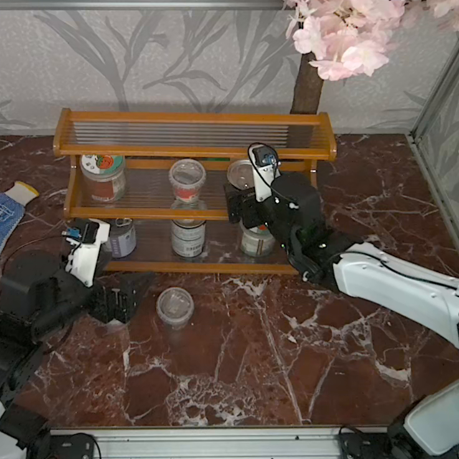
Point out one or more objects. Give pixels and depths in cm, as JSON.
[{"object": "clear seed jar", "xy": [175, 306], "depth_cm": 86.5}, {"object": "jar with red green lid", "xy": [104, 174], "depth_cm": 84.3}, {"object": "brown tree trunk", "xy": [307, 91], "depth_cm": 90.3}, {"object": "clear seed jar middle shelf", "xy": [187, 175], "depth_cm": 86.8}]
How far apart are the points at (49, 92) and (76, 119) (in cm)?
35.6
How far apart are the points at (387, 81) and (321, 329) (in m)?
0.648
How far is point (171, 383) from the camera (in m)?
0.832
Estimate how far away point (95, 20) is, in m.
1.022
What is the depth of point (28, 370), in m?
0.548
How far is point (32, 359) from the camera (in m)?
0.551
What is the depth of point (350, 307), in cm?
92.4
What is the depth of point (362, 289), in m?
0.596
